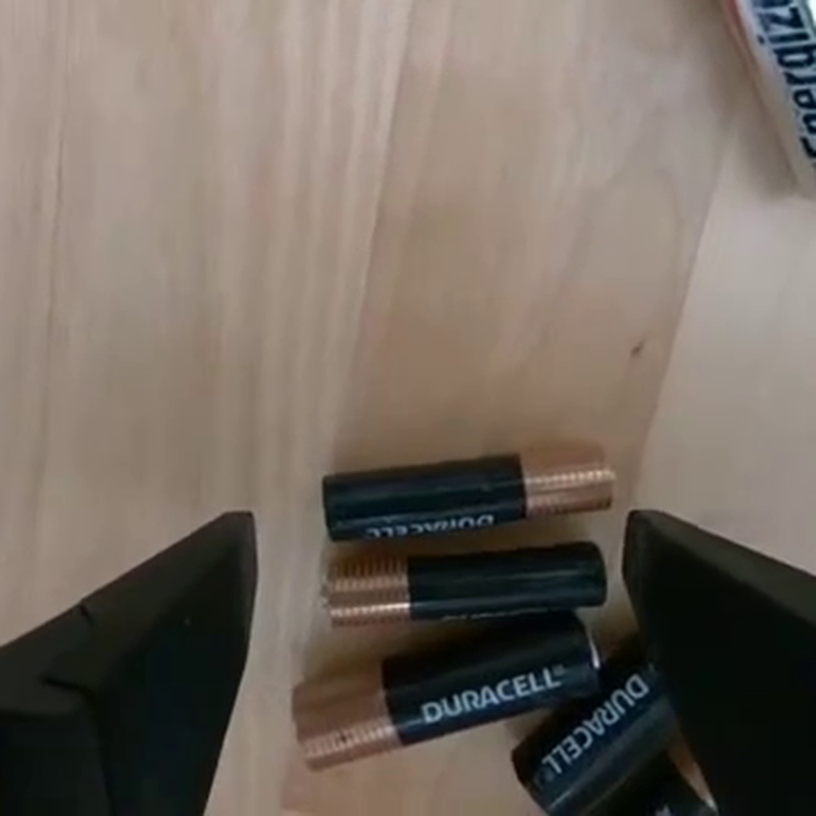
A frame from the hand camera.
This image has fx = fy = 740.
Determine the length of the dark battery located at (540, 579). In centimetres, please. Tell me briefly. 4.2 centimeters or so.
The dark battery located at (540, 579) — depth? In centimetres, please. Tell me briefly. The camera is 10.9 centimeters from the dark battery located at (540, 579).
